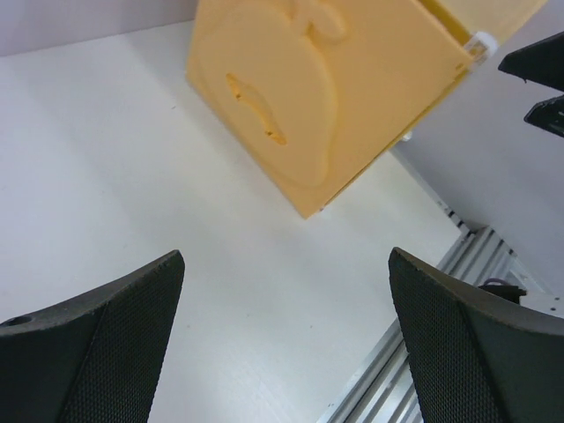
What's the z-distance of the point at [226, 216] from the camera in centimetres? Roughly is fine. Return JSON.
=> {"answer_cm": 55}
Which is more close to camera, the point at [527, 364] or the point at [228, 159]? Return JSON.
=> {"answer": "point at [527, 364]"}
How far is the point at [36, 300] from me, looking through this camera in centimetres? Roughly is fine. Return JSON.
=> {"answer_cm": 40}
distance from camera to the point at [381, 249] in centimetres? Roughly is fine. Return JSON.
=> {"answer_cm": 64}
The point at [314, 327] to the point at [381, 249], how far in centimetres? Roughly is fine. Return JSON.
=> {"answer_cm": 21}
